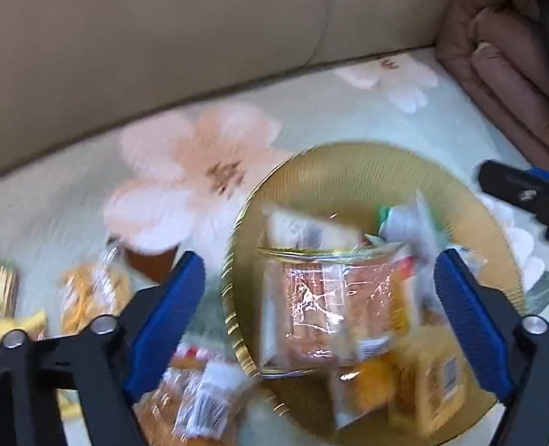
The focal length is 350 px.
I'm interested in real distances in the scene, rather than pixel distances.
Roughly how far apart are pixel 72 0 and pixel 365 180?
278 mm

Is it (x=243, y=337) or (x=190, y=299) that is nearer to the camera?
(x=190, y=299)

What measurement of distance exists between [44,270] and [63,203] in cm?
6.2

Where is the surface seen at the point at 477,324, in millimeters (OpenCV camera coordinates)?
(51, 28, 77)

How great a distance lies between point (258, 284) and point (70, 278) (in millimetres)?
142

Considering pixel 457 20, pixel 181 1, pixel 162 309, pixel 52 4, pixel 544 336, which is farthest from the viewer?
pixel 457 20

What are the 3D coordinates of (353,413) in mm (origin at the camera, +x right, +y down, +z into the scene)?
(48, 130, 207)

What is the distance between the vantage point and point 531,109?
39.7 cm

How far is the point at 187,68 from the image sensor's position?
299 mm

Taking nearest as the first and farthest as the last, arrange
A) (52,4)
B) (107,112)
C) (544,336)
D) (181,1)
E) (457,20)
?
1. (544,336)
2. (52,4)
3. (181,1)
4. (107,112)
5. (457,20)

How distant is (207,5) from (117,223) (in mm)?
201

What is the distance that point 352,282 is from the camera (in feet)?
0.73

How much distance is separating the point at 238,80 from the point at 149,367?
1.087 feet

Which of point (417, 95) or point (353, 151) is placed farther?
point (417, 95)

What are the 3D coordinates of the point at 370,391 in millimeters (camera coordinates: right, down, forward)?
(61, 118, 214)

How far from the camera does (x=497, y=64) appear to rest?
41.2 cm

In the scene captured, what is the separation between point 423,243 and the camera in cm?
25.6

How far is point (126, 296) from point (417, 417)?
0.21 meters

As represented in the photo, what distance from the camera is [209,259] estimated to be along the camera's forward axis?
0.29m

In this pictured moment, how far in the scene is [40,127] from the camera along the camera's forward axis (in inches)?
9.69

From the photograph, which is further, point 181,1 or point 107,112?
point 107,112

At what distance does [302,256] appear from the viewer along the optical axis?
0.23 metres

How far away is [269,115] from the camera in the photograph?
1.197 feet
